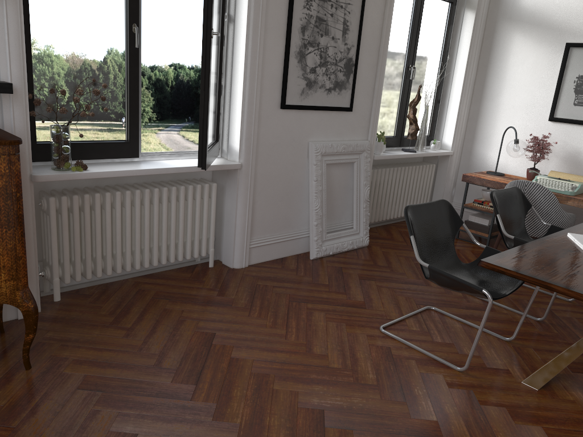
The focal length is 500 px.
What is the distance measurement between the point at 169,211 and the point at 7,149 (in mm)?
1670

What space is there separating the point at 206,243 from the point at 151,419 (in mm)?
2022

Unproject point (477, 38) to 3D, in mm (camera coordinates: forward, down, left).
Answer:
(5860, -2213, -2158)

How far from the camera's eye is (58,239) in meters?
3.41

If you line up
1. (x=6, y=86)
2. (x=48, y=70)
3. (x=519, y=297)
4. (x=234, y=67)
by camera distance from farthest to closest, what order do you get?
(x=519, y=297) > (x=234, y=67) > (x=48, y=70) > (x=6, y=86)

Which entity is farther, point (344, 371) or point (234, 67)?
point (234, 67)

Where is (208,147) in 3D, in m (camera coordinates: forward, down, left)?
(3.65, -0.59, 0.60)

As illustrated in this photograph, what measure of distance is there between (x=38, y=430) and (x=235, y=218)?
2.26 metres

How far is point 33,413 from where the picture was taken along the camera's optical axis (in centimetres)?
233

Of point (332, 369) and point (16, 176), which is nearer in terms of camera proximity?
point (16, 176)

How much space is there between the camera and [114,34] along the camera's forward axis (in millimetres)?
3371

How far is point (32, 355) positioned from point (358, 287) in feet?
7.91

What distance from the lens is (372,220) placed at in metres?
5.67

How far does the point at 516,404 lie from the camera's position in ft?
9.00

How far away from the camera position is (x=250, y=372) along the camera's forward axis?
2.81m

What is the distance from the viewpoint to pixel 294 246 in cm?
471

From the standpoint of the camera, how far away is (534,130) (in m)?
5.70

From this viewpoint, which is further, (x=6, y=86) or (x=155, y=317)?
(x=155, y=317)

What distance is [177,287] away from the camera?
12.5 ft

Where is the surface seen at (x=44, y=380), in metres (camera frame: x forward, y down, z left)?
(2.57, 0.77, 1.26)

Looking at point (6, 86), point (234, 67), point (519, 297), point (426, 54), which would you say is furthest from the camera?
point (426, 54)

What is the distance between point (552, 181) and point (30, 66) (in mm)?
4662

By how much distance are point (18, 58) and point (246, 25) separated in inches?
63.6
